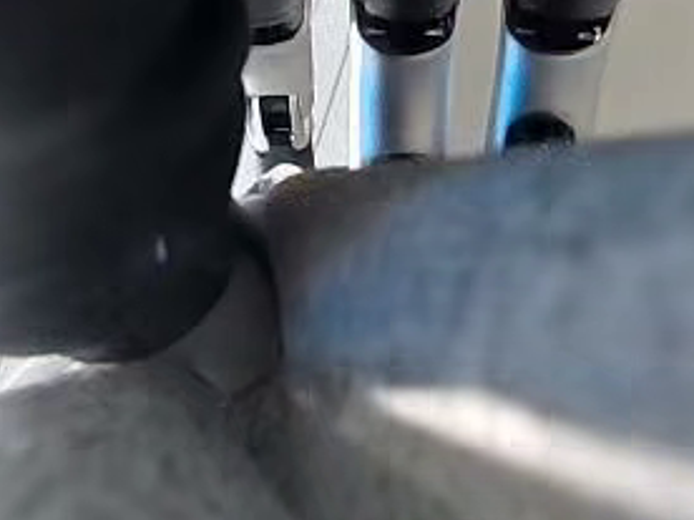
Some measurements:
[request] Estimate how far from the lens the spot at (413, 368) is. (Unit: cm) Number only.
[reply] 8.8
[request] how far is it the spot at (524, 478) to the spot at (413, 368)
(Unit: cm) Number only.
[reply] 1.7
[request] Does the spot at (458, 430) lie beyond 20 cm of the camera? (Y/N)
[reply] N.
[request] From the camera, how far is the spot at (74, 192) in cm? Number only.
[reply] 7.0
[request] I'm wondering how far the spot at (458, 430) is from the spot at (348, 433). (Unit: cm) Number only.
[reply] 1.4
